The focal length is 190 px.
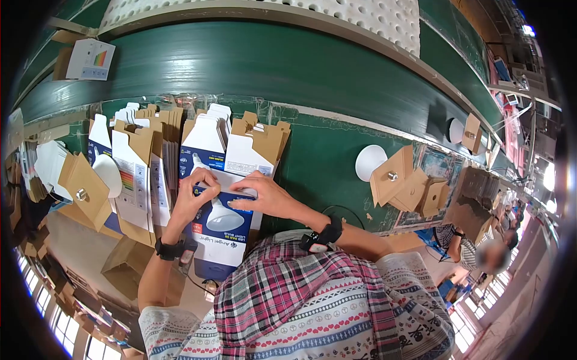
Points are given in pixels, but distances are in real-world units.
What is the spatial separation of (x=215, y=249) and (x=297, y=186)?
0.284 meters

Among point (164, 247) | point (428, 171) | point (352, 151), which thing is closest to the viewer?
point (164, 247)

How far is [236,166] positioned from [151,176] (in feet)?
0.716

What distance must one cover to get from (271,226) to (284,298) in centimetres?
36.7

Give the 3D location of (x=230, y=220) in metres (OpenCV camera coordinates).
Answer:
(-0.109, 0.095, 0.349)

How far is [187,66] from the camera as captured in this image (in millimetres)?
365

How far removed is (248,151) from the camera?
16.85 inches

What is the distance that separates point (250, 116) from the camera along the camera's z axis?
433 millimetres

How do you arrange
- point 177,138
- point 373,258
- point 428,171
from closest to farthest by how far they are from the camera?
point 373,258
point 177,138
point 428,171

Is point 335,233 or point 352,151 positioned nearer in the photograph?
point 335,233

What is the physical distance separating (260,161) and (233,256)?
0.764 feet

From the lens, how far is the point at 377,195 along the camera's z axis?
17.88 inches

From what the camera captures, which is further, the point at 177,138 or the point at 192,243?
the point at 177,138

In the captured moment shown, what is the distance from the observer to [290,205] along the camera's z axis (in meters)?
0.336

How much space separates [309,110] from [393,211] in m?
0.510

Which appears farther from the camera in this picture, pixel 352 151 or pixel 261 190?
pixel 352 151

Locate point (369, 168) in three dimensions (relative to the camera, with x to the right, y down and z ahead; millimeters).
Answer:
(257, -14, 530)

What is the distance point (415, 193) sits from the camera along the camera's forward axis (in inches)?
22.94

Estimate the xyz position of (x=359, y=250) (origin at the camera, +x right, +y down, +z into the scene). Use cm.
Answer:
(14.7, 15.5, 32.4)

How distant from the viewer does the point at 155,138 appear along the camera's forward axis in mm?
332

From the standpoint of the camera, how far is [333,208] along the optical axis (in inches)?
22.13

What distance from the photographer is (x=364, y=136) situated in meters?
0.503

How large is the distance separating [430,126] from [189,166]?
0.827m
